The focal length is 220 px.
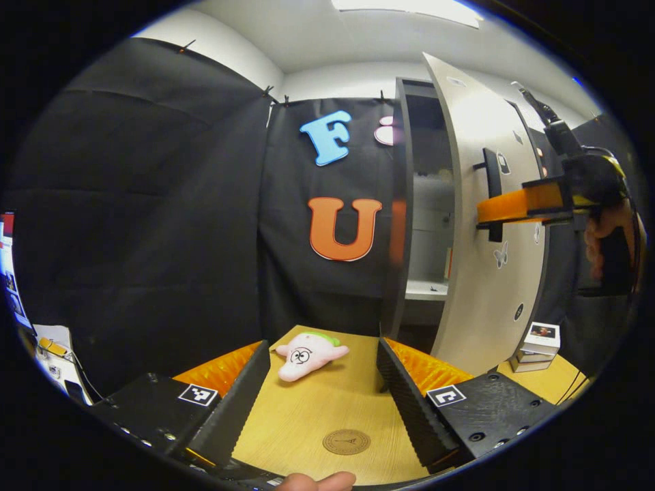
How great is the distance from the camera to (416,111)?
0.493 metres

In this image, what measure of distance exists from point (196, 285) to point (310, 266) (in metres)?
0.462

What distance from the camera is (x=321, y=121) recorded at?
936 mm

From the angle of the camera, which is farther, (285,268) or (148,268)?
(285,268)

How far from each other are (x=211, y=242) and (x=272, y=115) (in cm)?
82.8

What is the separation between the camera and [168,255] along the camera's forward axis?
0.575 m

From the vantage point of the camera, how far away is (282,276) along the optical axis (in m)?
0.938

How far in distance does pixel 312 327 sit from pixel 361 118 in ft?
3.799

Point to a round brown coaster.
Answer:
(346, 442)

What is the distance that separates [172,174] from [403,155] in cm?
68.9

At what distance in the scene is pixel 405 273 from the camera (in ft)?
1.284

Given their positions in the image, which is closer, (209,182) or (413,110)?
(413,110)

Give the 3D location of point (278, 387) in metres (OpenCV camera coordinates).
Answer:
(-0.127, 0.406, 0.434)

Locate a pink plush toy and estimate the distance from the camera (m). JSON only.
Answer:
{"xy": [308, 354], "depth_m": 0.516}

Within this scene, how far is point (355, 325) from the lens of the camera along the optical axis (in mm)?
856

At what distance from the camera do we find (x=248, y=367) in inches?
3.91

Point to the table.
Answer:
(318,416)

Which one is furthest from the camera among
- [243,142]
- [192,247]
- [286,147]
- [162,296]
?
[286,147]

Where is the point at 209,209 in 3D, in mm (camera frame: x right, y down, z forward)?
(-430, -150, 706)

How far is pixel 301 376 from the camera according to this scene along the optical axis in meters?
0.469
